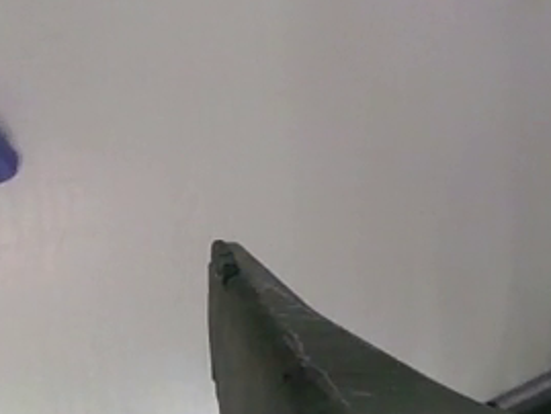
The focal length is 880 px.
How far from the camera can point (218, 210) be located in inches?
11.13

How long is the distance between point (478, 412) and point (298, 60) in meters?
0.208

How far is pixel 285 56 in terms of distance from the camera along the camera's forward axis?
28.1 cm

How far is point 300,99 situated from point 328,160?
27 millimetres

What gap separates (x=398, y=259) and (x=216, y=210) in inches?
3.63

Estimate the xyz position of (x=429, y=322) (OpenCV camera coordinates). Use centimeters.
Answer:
(5.8, 4.5, 37.1)

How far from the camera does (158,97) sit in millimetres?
255

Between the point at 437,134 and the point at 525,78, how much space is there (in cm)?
4.8

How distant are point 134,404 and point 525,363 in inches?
8.13

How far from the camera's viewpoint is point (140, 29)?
244 millimetres

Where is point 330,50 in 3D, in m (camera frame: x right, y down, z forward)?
(0.017, -0.051, 0.292)

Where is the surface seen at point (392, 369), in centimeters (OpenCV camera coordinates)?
(1.2, 1.7, 9.9)

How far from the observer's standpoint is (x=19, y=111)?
228mm

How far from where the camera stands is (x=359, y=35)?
298 millimetres

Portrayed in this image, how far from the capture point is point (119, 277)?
0.267 m

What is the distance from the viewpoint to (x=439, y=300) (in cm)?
37.0

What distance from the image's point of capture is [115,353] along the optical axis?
275mm

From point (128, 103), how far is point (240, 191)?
0.177 feet
